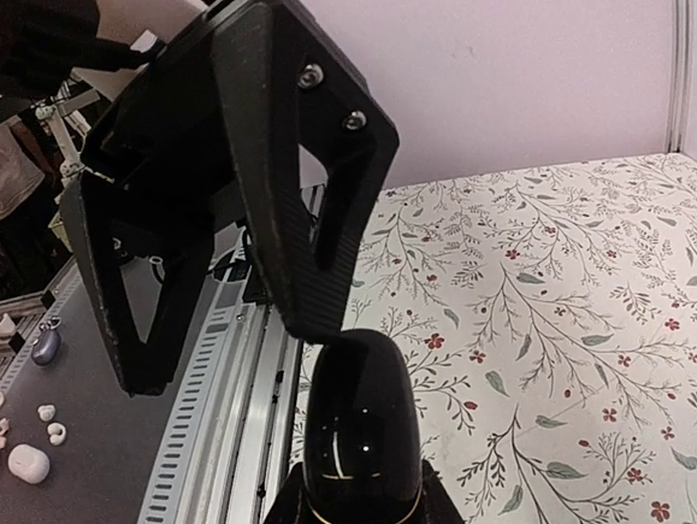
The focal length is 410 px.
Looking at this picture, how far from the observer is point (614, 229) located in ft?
1.505

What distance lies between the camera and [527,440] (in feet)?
0.903

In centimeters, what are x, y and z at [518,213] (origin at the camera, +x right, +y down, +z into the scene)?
(23.5, -6.7, 53.3)

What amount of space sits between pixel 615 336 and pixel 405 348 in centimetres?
20.8

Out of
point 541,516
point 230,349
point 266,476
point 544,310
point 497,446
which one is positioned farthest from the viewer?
point 230,349

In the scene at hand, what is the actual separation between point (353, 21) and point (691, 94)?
2.147 ft

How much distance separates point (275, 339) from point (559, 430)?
29.6 centimetres

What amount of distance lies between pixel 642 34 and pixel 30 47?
2.793 feet

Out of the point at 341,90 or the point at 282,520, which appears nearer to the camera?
the point at 282,520

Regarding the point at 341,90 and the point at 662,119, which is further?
the point at 662,119

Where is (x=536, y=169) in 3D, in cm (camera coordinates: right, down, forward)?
(31.7, -15.8, 63.4)

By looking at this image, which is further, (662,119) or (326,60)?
(662,119)

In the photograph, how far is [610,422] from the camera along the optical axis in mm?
263

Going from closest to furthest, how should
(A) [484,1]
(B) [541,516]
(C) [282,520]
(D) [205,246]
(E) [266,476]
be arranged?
(C) [282,520], (D) [205,246], (B) [541,516], (E) [266,476], (A) [484,1]

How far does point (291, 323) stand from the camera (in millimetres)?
79

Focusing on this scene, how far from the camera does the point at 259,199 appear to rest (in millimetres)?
81

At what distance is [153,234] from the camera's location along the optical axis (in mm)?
140

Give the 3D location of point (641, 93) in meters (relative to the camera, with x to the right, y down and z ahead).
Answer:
(0.556, -0.325, 0.600)

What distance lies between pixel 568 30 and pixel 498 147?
0.829ft

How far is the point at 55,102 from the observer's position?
2.232ft

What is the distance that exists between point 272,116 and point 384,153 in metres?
0.049

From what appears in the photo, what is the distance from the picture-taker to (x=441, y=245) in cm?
51.0

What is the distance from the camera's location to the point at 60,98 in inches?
26.77
